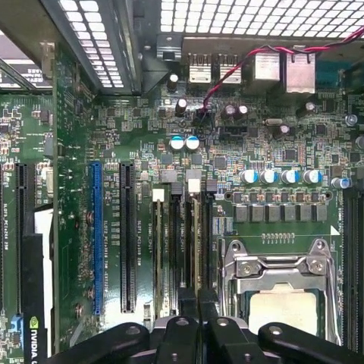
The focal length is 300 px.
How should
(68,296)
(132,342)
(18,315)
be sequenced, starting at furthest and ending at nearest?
1. (18,315)
2. (68,296)
3. (132,342)

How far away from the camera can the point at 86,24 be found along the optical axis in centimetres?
10.5

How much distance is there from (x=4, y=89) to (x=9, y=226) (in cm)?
8.2

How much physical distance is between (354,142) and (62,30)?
185 mm

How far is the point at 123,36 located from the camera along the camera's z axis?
11.7 centimetres

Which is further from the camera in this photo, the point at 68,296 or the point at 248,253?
the point at 248,253

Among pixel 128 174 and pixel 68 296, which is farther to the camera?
pixel 128 174

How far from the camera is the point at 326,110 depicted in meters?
0.198

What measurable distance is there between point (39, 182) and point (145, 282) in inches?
3.56

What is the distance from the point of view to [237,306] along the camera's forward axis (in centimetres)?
18.7

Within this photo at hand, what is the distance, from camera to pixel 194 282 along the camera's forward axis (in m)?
0.182

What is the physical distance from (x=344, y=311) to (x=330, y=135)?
0.116 meters

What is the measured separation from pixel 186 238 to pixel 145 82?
10.0cm

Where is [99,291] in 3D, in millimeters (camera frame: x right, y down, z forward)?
(-50, 65, 177)

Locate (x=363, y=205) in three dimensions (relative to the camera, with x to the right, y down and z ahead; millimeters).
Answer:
(116, 15, 193)

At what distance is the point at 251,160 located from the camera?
193 mm

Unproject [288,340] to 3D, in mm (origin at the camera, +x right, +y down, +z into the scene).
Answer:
(36, 53, 100)

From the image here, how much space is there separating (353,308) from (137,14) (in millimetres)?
214

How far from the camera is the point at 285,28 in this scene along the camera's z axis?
150mm

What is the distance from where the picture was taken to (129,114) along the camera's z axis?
18.8 cm

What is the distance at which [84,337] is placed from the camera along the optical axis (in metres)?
0.150

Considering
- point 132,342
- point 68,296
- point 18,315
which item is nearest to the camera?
point 132,342

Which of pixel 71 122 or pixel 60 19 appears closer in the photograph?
pixel 60 19
